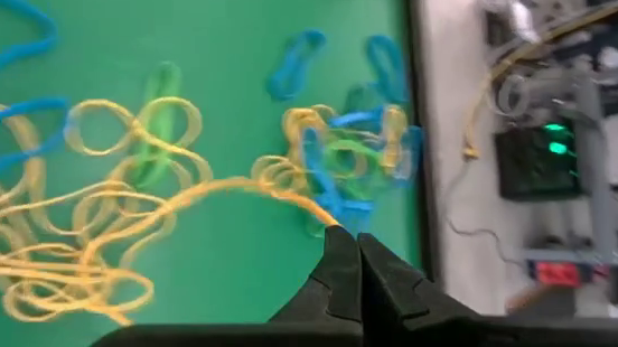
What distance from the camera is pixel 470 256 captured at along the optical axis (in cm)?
210.1

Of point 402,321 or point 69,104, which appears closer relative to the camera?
point 402,321

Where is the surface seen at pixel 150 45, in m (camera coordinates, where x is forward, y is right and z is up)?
(0.236, -0.100, 0.081)

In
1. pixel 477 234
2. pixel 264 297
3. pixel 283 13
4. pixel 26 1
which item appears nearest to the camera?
pixel 26 1

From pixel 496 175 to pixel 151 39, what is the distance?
262.8cm

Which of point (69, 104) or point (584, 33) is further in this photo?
point (584, 33)

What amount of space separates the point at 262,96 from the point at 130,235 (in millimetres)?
138

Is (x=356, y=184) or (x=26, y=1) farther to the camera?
(x=356, y=184)

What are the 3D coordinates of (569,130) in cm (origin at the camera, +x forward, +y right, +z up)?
(221.9, 163.5, 27.1)

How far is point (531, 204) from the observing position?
277.8cm

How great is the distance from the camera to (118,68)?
0.222 meters

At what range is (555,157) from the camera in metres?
2.266

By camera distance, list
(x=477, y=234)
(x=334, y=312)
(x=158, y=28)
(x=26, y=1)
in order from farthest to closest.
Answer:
(x=477, y=234), (x=158, y=28), (x=26, y=1), (x=334, y=312)

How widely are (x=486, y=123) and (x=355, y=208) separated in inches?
98.12

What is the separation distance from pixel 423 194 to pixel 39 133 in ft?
1.115

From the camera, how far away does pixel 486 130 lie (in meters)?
2.463

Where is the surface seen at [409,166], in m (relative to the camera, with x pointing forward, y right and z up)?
(0.388, 0.108, 0.008)

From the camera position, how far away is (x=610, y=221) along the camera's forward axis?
2209mm

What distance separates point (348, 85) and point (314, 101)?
5.1 cm

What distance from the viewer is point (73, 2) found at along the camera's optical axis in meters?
0.212

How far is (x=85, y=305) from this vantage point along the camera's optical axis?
195 mm

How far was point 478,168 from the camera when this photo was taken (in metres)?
2.310

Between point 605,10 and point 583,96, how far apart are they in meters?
0.630
